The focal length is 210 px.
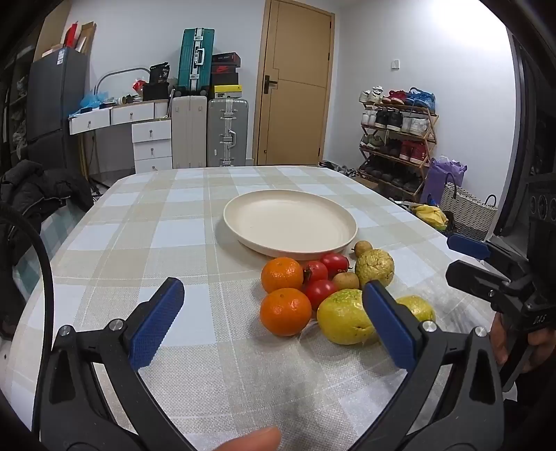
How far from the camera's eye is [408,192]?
1579mm

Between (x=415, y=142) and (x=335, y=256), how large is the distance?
1.836 metres

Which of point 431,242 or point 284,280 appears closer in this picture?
point 284,280

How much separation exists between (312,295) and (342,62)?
2.880m

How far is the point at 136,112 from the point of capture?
4.387 ft

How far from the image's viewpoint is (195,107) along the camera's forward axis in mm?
1416

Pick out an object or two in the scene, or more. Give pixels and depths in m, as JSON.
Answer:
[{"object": "shoe rack", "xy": [396, 139], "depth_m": 1.712}, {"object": "empty cream plate", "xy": [290, 222], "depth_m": 0.390}, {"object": "door", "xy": [295, 83], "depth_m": 2.010}]

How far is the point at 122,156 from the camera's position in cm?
175.9

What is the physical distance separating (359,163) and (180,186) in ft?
7.026

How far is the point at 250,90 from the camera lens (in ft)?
6.147

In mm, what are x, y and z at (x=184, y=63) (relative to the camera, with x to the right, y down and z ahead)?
(-724, -1256, 1284)

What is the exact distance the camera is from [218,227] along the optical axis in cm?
36.3

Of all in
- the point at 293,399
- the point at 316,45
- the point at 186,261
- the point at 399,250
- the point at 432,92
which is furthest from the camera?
the point at 316,45

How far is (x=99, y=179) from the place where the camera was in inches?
69.60

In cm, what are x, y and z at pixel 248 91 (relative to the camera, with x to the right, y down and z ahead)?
(-25.2, -127.6, 186.9)

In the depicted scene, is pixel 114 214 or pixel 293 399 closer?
pixel 293 399

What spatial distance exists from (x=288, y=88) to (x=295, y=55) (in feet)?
1.420

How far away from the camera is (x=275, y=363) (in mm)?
158
